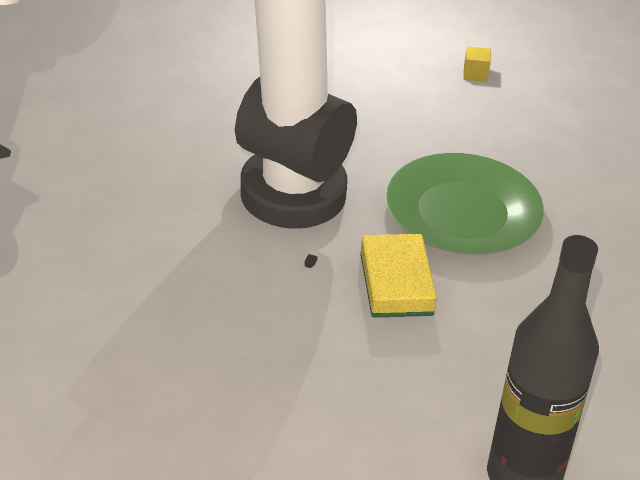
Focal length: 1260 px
- Identify whichever of the cube at x=477, y=64 and the sponge at x=397, y=275 lies farther from the camera.
- The cube.
- Estimate the distance from the camera to pixel x=523, y=427. Say it as you would aloud.
- Four feet.
- When you look at this photo, can you tell me which of the two, the plate at x=464, y=202 or the bottle at x=548, y=375, is positioned farther away from the camera that took it?
- The plate.
